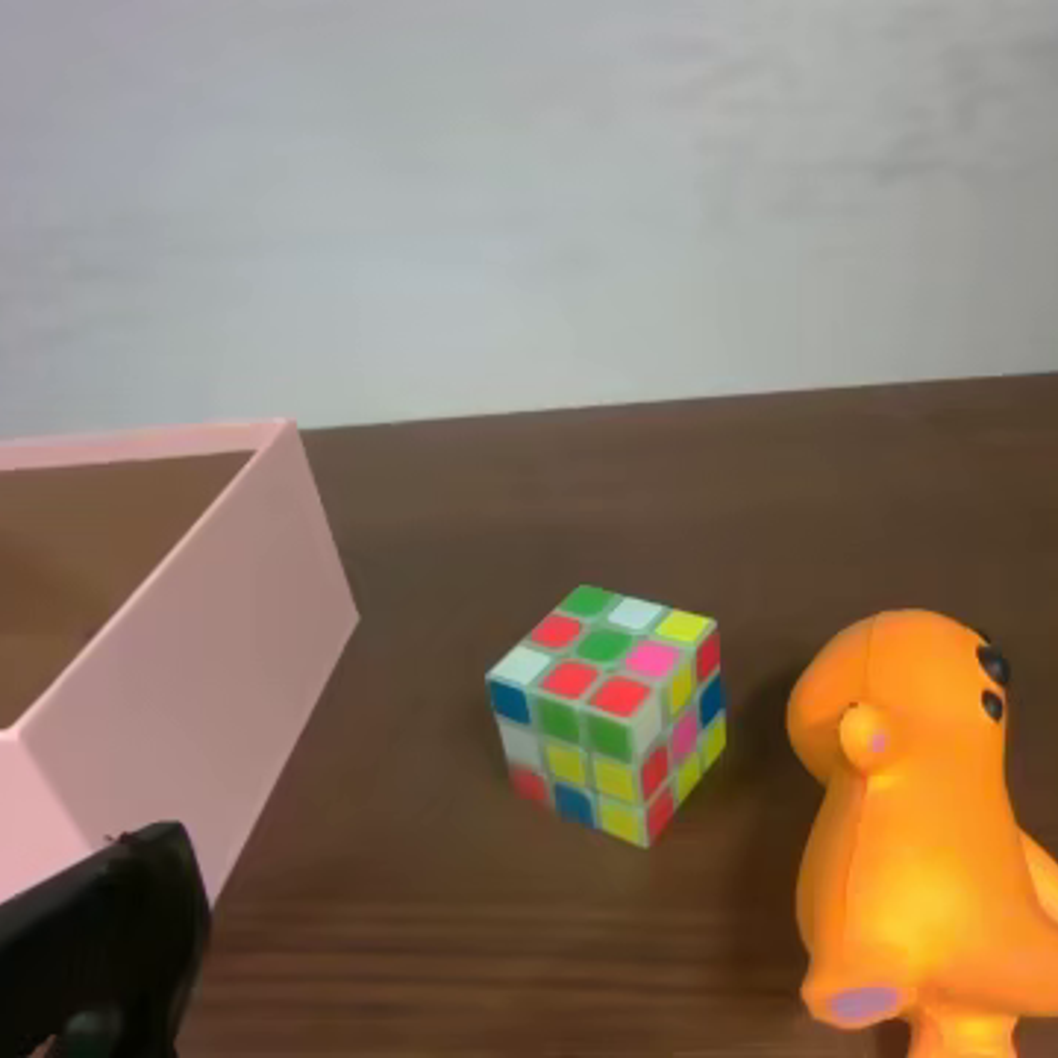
So how far away from us is the orange toy in this picture?
That's 22 cm.
To pick up the multicoloured cube at pixel column 603, row 686, how wide is it across?
It measures about 8 cm.
What distance separates the multicoloured cube at pixel column 603, row 686 from the orange toy at pixel column 944, row 915?
About 12 cm, straight-line.
Let me know the depth of the multicoloured cube at pixel column 603, row 686.
The camera is 30 cm from the multicoloured cube at pixel column 603, row 686.
